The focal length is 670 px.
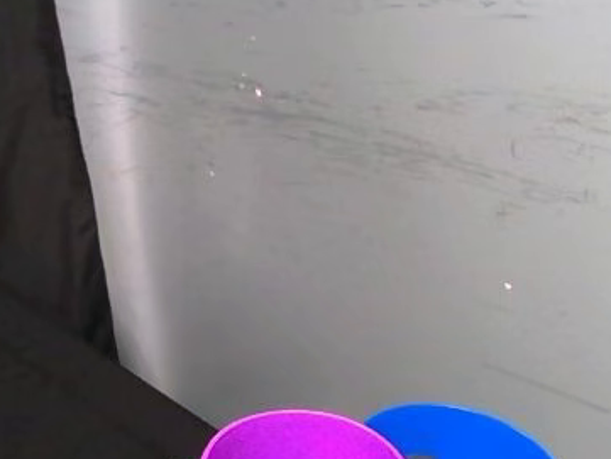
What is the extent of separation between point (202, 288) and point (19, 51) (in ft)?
1.295

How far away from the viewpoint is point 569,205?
574 millimetres

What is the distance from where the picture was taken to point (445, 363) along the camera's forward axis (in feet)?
2.306

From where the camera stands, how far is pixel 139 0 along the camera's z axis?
0.860 meters

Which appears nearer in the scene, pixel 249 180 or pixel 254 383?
pixel 249 180

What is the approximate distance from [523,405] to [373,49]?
1.227ft

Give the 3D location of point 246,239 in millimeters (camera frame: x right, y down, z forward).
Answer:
(-77, 14, 857)

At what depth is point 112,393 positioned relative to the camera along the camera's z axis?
0.524m

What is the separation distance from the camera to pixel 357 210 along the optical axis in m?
0.723

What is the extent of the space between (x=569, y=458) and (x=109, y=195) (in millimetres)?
728

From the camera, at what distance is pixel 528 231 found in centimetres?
60.4

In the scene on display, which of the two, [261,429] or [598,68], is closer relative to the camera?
[261,429]

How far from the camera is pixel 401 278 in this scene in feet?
2.323

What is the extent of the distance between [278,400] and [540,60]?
0.559m

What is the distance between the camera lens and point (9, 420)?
487 millimetres

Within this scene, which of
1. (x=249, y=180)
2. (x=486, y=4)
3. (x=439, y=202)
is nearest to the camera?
(x=486, y=4)

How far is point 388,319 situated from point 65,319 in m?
0.484

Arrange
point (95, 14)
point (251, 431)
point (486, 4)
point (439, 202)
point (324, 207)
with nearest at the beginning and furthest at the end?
point (251, 431) < point (486, 4) < point (439, 202) < point (324, 207) < point (95, 14)

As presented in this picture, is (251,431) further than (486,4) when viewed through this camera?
No

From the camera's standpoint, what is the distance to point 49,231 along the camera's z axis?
35.47 inches

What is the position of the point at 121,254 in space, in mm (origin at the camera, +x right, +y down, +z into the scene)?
(-300, 41, 1064)

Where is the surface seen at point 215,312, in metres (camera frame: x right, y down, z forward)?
(-0.129, 0.119, 0.945)

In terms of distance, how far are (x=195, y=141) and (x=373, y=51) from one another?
0.980 feet
